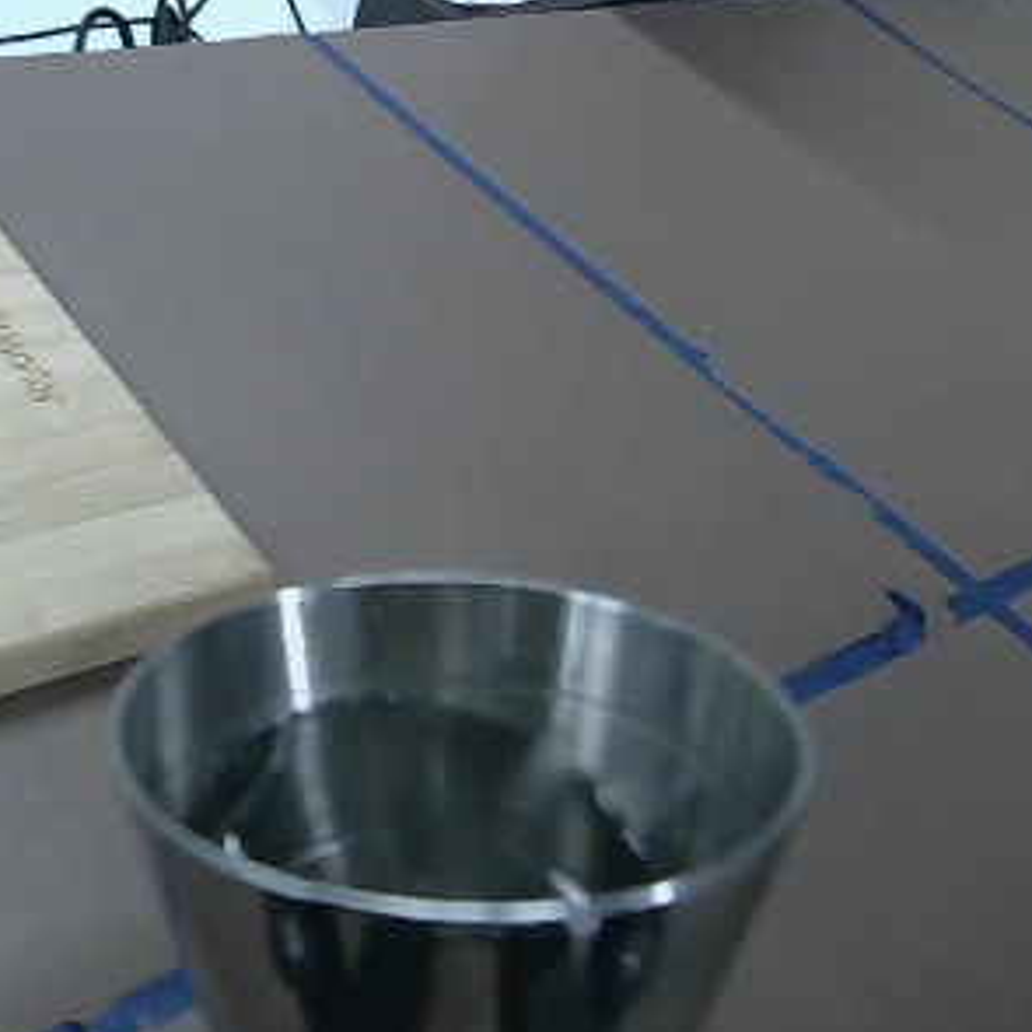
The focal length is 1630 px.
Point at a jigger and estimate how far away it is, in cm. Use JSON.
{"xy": [470, 820], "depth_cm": 14.0}
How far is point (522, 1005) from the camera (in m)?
0.100
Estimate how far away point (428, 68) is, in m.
0.776
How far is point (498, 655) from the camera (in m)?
0.143
